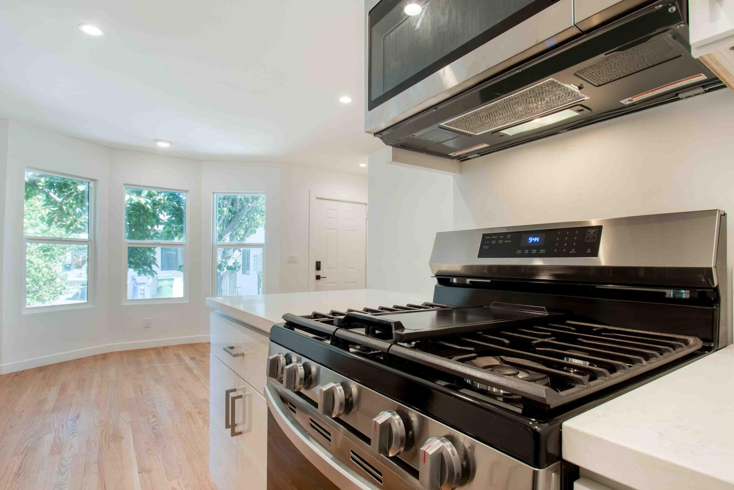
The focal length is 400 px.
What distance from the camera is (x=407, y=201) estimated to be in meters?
4.03

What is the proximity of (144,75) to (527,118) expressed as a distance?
3.12 meters

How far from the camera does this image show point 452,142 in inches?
50.5

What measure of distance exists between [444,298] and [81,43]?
293 centimetres

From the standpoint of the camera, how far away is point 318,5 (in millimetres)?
2263

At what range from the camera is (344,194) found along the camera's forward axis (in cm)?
630

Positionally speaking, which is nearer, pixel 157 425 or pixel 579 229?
pixel 579 229

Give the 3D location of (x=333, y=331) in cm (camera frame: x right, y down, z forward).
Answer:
(-7, 18, 84)

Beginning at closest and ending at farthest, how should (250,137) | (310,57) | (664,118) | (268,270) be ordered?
(664,118) → (310,57) → (250,137) → (268,270)

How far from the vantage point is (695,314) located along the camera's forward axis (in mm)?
762

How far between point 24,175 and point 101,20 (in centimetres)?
268

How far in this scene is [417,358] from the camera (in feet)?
1.97

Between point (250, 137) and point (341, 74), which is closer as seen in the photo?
point (341, 74)

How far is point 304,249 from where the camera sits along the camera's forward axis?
5893 mm

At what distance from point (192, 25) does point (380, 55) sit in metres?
1.78

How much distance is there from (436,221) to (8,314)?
13.9 feet

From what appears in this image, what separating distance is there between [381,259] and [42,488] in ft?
9.98

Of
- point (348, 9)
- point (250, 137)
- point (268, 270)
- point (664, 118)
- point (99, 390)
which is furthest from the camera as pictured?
point (268, 270)

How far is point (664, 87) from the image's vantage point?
845 mm

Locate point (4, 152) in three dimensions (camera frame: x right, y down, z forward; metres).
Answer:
(-3.48, -0.89, 4.09)

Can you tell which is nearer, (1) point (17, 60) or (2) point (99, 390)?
(1) point (17, 60)

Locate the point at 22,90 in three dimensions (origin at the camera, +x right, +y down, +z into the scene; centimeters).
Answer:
(-280, -126, 346)

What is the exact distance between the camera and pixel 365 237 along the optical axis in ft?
21.2
